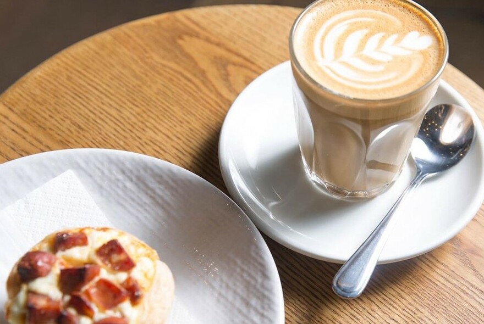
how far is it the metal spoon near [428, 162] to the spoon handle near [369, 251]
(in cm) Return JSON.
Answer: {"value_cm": 8.4}
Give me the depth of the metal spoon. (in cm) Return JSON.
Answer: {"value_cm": 49.6}
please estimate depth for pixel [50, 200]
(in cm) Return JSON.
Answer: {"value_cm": 45.9}
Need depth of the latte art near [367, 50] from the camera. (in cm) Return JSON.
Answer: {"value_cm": 46.0}
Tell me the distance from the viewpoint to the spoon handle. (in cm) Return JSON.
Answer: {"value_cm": 44.1}
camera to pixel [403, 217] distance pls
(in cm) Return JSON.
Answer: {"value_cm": 46.9}
